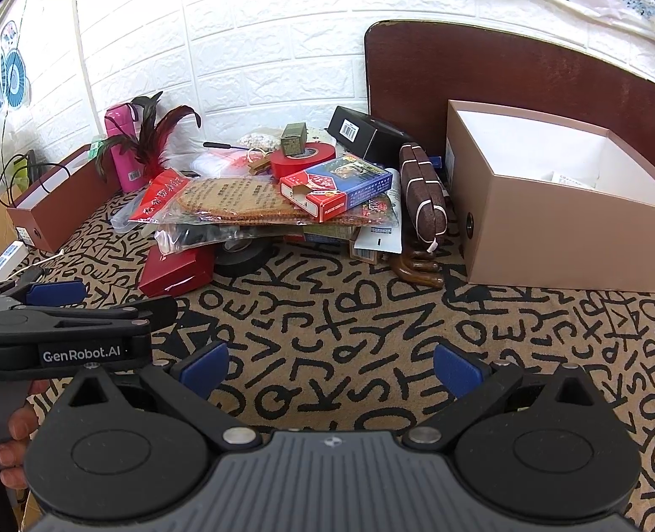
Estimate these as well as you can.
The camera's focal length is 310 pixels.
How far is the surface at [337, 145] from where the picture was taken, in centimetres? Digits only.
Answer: 40.0
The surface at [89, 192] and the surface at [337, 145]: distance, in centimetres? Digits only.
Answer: 50.9
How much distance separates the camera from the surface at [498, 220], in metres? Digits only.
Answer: 0.230
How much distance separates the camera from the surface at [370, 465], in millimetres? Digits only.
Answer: 47
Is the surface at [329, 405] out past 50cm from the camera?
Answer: No
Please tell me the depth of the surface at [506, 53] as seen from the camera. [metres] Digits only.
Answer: 0.327
